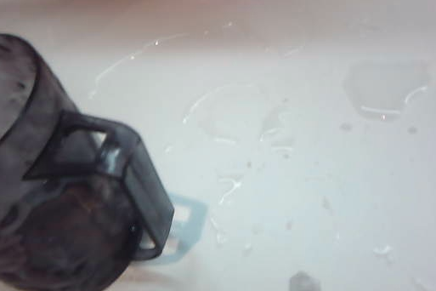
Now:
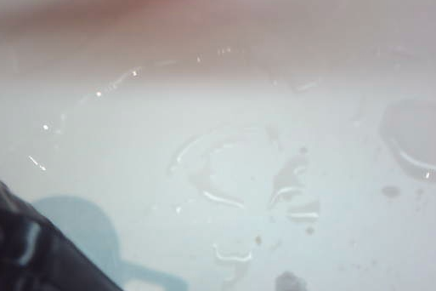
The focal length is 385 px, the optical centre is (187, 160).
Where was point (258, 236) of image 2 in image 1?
[249, 162]
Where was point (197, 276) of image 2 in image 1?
[204, 190]
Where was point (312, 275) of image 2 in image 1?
[286, 185]
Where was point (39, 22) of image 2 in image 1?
[68, 4]
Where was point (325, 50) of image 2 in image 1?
[307, 24]
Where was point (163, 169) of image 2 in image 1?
[178, 119]
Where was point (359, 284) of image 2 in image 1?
[318, 189]
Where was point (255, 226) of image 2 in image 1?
[247, 156]
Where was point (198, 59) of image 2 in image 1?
[205, 33]
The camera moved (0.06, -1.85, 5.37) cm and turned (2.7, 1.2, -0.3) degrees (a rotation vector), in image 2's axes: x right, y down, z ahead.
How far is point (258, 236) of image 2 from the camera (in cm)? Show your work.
Match in image 1: (249, 162)
Lens distortion: small
With the camera's turn undone = (249, 162) rotated by (-2.7, -1.2, 0.3) degrees = (241, 180)
Disparity in y = 180 − 236 = -56 px
Pixels from centre = 180 − 160 = 20 px
Depth = (focal length × move down − pixels from centre × move ahead) ÷ disparity = (385 × (-1.85) − 20 × 5.37) ÷ (-56) = (-712.25 − 107.4) ÷ (-56) = -819.65 ÷ (-56) = 14.6 cm
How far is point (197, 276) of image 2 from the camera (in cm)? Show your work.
Match in image 1: (204, 190)
Lens distortion: small
With the camera's turn undone = (204, 190) rotated by (-2.7, -1.2, 0.3) degrees = (196, 208)
Disparity in y = 208 − 276 = -68 px
Pixels from centre = 208 − 160 = 48 px
Depth = (focal length × move down − pixels from centre × move ahead) ÷ disparity = (385 × (-1.85) − 48 × 5.37) ÷ (-68) = (-712.25 − 257.76) ÷ (-68) = -970.01 ÷ (-68) = 14.3 cm
